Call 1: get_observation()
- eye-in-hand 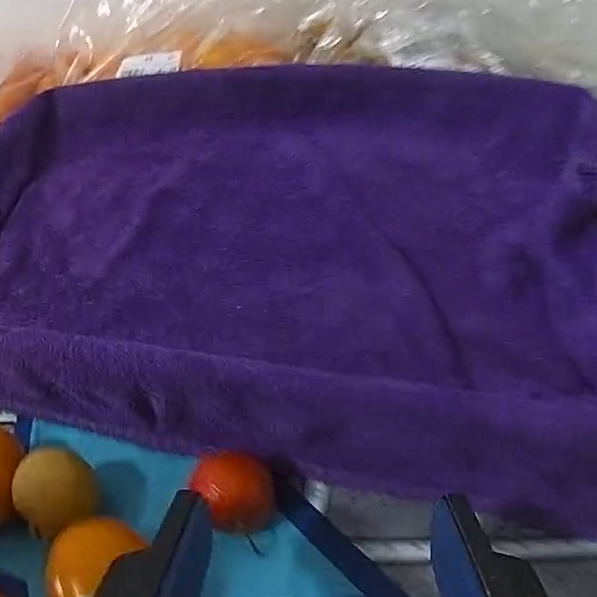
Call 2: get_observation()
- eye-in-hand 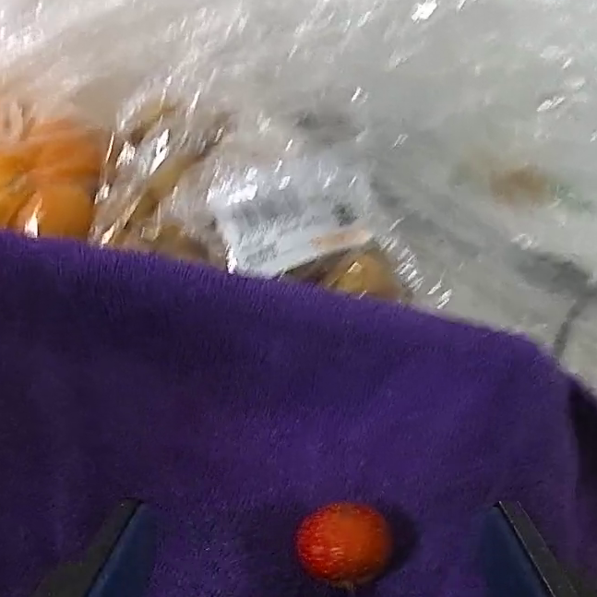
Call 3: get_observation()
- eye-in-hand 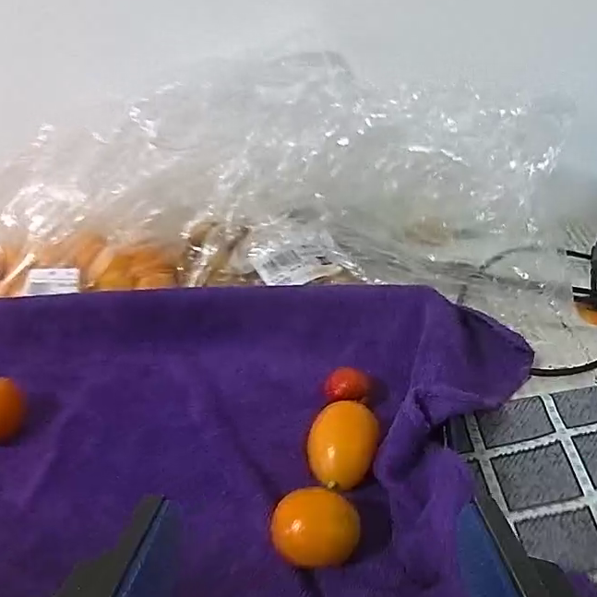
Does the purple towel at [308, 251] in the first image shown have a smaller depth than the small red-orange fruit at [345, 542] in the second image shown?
No.
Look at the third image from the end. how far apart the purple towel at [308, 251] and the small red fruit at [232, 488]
4.3 inches.
